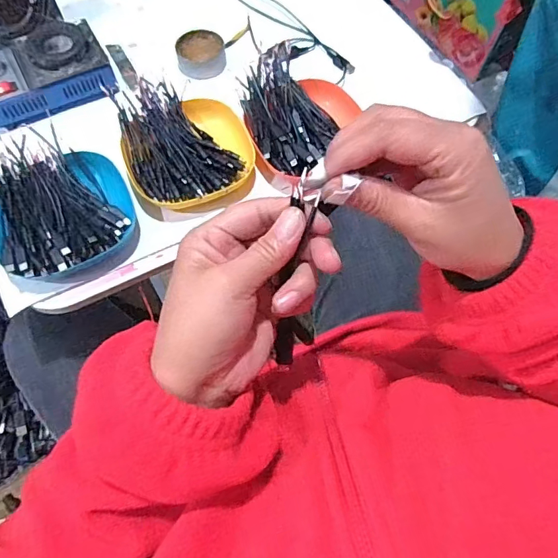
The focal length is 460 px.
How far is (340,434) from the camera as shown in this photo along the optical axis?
311 mm

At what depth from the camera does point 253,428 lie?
283 mm

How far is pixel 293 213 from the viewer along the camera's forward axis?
0.819ft

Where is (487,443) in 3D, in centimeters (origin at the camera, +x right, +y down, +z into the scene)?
(12.1, 9.5, 26.3)

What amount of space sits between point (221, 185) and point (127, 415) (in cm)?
30.3

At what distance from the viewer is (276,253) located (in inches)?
9.77

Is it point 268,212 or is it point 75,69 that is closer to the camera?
point 268,212

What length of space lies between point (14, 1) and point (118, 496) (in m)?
0.62

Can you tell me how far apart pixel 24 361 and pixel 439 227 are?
52.8cm

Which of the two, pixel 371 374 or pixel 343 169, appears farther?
pixel 371 374

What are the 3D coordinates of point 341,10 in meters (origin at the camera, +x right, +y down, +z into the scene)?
(0.091, -0.388, 0.638)

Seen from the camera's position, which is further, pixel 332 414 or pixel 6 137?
pixel 6 137

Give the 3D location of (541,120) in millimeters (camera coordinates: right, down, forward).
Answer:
(474, -286, 788)

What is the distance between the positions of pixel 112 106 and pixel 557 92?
2.297 ft

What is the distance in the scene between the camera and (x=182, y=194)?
0.49 m

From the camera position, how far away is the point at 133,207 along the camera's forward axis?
0.50m

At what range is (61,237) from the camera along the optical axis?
0.46 m

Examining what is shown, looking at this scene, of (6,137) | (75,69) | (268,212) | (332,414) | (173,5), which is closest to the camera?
(268,212)

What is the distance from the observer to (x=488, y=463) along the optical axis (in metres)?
0.25

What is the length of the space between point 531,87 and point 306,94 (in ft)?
1.56

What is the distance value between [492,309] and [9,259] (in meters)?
0.42

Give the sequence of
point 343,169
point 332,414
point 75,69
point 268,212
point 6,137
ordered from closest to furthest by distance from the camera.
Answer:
point 343,169, point 268,212, point 332,414, point 6,137, point 75,69

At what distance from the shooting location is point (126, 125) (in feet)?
1.70
